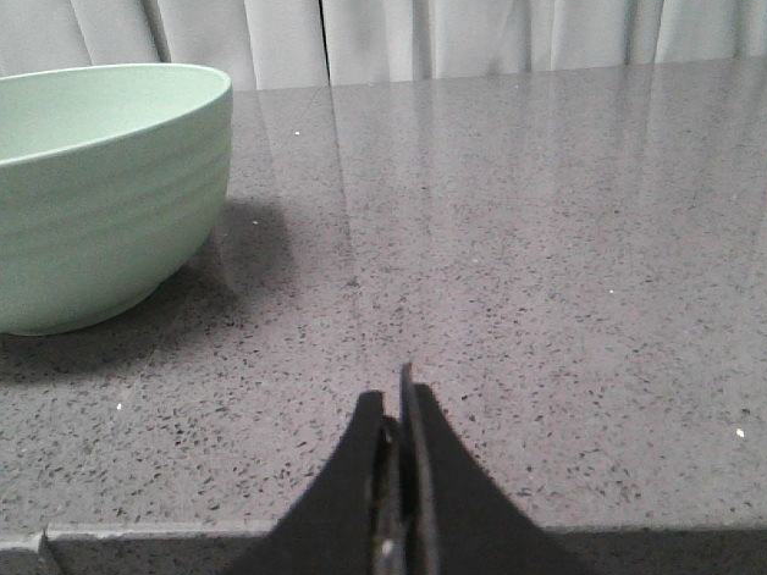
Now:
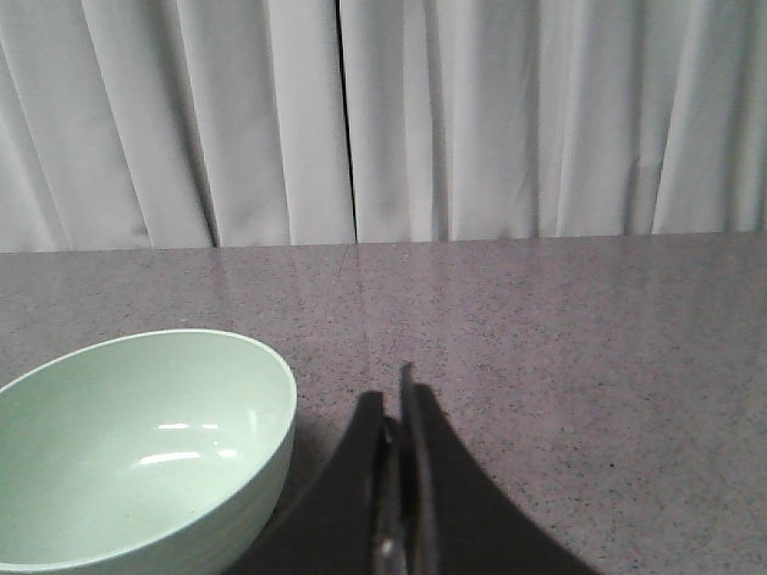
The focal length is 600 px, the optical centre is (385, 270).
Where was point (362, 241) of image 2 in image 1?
[335, 81]
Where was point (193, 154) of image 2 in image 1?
out of view
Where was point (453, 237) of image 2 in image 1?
[437, 74]
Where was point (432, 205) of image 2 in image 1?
[413, 35]
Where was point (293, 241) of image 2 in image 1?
[259, 83]
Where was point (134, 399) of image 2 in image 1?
[51, 152]
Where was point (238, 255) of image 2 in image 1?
hidden
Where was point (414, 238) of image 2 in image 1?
[393, 77]
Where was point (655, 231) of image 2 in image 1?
[659, 55]
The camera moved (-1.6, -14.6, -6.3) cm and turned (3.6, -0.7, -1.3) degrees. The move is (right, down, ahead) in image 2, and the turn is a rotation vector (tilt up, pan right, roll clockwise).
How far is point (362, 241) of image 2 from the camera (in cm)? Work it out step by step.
Same point in image 1: (335, 81)
Lens distortion: small
Corrected for the turn = (335, 81) rotated by (-3.6, 0.7, 1.3) degrees = (347, 121)
Disparity in y = 121 - 241 = -120 px
Pixels from centre = 121 - 270 = -149 px
Depth = (focal length × move down - pixels from centre × move ahead) / disparity = (600 × (-14.6) - (-149) × (-6.3)) / (-120) = (-8760 - 938.7) / (-120) = -9698.7 / (-120) = 80.8 cm
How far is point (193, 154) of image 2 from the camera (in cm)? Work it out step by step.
Same point in image 1: out of view, so can't triangulate
Estimated depth ≈ 79.2 cm
